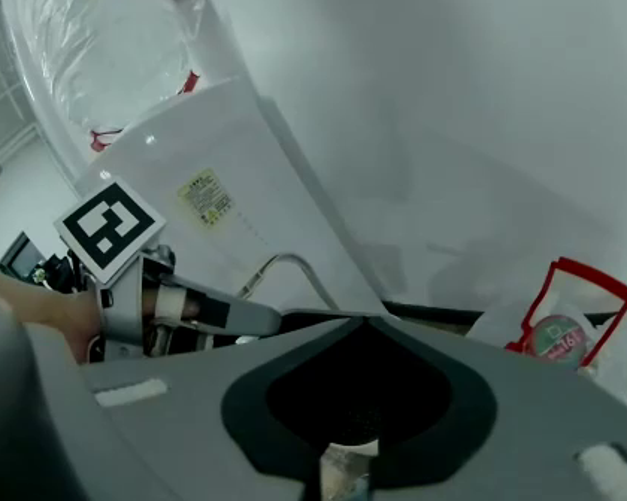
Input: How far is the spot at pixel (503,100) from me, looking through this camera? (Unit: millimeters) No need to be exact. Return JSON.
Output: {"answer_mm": 151}
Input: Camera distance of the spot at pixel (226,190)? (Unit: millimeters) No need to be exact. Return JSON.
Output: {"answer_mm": 318}
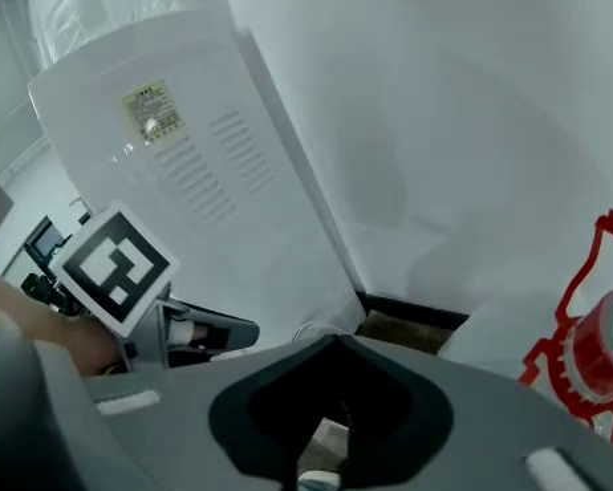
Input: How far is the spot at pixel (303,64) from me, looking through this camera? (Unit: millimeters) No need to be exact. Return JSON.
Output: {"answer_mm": 222}
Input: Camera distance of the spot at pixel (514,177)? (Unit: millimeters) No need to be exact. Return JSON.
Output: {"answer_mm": 153}
